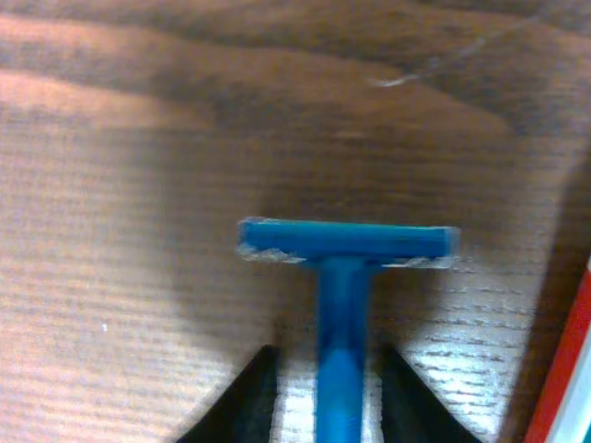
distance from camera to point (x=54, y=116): 90 mm
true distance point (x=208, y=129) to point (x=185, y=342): 54 mm
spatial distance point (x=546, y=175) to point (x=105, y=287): 104 mm
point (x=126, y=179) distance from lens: 92 mm
